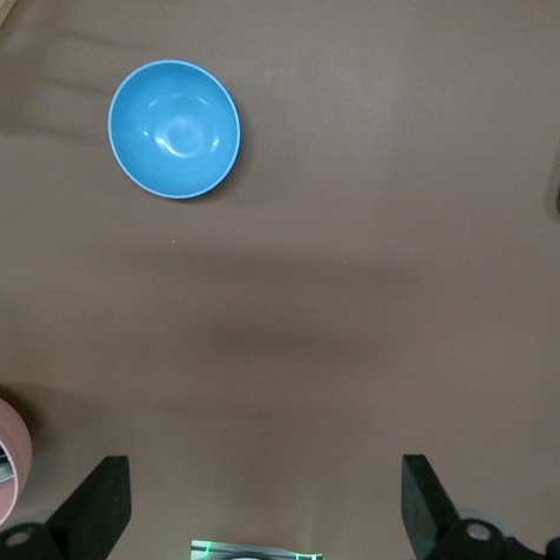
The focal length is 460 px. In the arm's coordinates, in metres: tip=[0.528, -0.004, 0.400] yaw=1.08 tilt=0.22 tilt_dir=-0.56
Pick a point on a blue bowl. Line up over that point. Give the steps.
Blue bowl: at (171, 119)
Spot straight below the gripper: (291, 242)
Error right in the picture ≈ -0.125 m
Error up in the picture ≈ 0.141 m
Picture right, in the arm's axes = (cos(yaw), sin(yaw)) = (cos(1.08), sin(1.08)) = (0.471, 0.882)
Picture up, in the arm's axes = (-sin(yaw), cos(yaw)) = (-0.882, 0.471)
Move = error right × picture right + error up × picture up = -0.125 × (0.471, 0.882) + 0.141 × (-0.882, 0.471) = (-0.183, -0.044) m
New position = tip + move = (0.528, -0.004) + (-0.183, -0.044) = (0.345, -0.048) m
Length of the move = √((-0.183)² + (-0.044)²) = 0.188 m
Lined up to begin with (within 0.02 m)? 0.188 ≥ 0.02, so no
